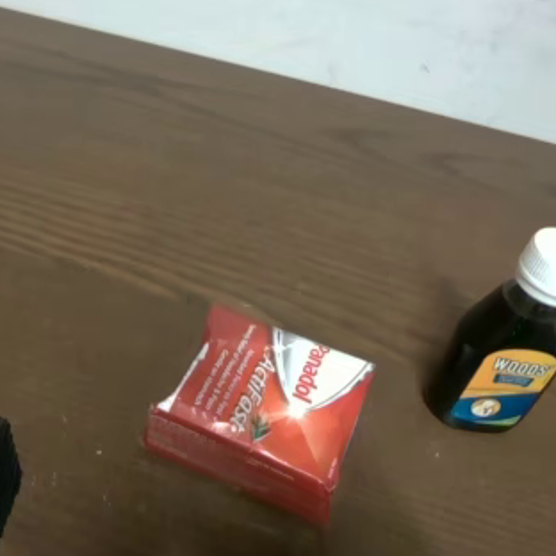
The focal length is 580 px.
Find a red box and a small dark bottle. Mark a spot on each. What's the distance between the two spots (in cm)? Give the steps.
Red box: at (255, 421), depth ≈ 24.2 cm
Small dark bottle: at (505, 360), depth ≈ 26.2 cm
Gap in the image plane ≈ 11.5 cm
Depth gap = 26.2 − 24.2 = 2.0 cm
Distance = √(gap in the image plane² + depth gap²) = √(11.5² + 2.0²) = 11.7 cm
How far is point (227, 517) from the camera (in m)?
0.243
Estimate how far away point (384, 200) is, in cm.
45.6
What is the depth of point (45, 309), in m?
0.316
